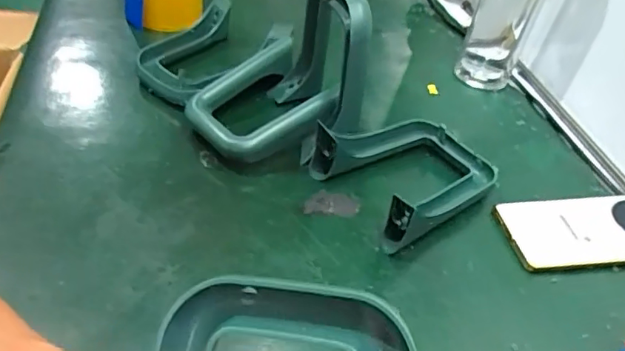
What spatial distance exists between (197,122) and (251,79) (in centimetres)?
8.6

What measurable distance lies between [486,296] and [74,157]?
393 mm

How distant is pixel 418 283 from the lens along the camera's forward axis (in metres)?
0.439

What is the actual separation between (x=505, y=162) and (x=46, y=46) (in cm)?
55.8

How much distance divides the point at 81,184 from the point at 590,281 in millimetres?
452

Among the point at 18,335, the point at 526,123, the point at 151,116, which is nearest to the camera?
the point at 18,335

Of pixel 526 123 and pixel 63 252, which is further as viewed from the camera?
pixel 526 123

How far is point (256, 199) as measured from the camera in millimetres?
485

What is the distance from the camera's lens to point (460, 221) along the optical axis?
0.503 metres

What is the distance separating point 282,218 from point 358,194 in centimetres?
8.2

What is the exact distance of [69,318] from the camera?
366mm

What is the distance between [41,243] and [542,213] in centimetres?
44.1

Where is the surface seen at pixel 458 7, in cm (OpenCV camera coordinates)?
(23.2, -27.2, 86.8)

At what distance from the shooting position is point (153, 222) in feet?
1.446

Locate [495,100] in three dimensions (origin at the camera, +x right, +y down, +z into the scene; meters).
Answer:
(0.224, -0.093, 0.672)

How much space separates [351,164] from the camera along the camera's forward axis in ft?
1.721

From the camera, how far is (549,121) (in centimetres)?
64.1

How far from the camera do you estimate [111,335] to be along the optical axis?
1.202 ft

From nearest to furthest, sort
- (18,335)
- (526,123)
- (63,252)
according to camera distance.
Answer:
(18,335) → (63,252) → (526,123)

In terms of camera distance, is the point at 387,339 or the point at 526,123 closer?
the point at 387,339

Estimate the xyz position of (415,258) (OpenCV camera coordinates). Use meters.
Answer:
(0.087, 0.071, 0.462)

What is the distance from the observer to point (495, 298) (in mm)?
442

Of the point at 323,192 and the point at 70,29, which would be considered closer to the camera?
the point at 323,192
